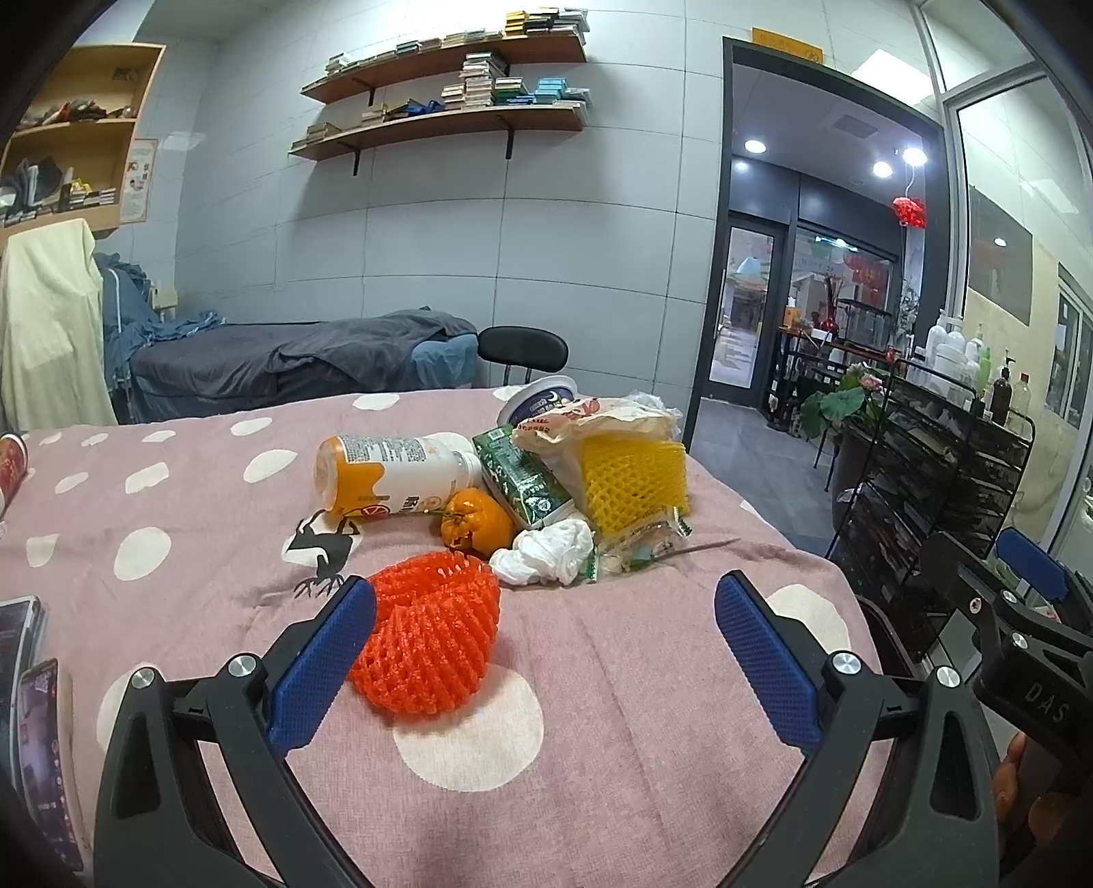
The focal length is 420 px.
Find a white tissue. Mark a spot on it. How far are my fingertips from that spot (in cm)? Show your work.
Where the fingertips would meet: at (547, 568), depth ≈ 13.1 cm
White tissue: at (552, 553), depth ≈ 27.5 cm
Forward = object depth - fingertip depth = 27.5 - 13.1 = 14.4 cm
Right of the fingertips ≈ 0.3 cm
Down from the fingertips ≈ 2.8 cm
Distance = sqrt(forward^2 + right^2 + down^2) = sqrt(14.4^2 + 0.3^2 + 2.8^2) = 14.7 cm
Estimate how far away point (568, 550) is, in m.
0.277
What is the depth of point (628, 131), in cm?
109.1
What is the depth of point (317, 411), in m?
0.522
